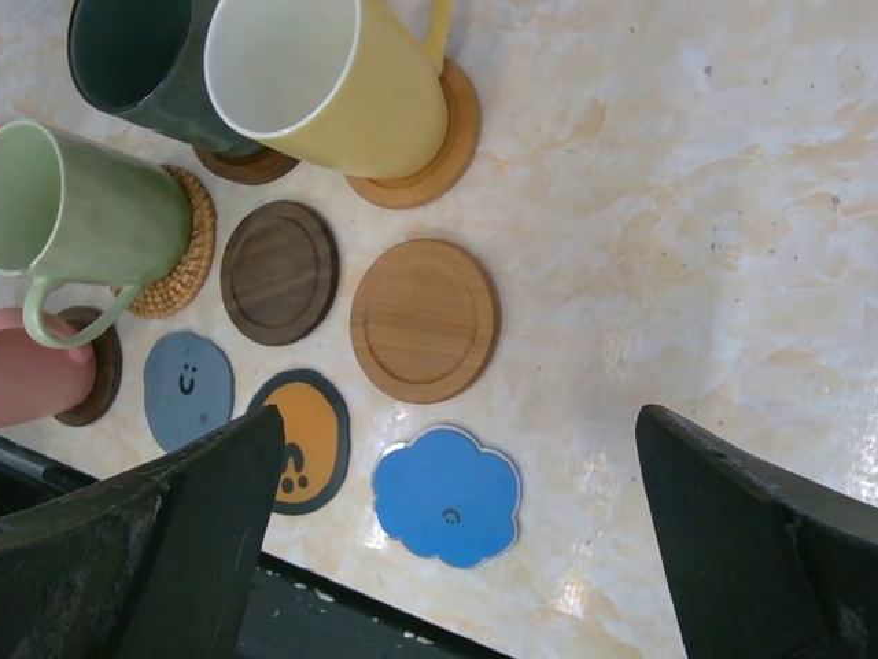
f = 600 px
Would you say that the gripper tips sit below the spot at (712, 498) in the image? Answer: No.
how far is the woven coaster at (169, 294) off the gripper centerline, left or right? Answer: 204 millimetres left.
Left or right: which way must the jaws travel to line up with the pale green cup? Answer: Left.
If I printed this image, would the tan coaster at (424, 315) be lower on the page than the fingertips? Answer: No.
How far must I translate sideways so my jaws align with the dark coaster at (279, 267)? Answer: 117 millimetres left.
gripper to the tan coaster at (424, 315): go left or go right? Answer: Left.
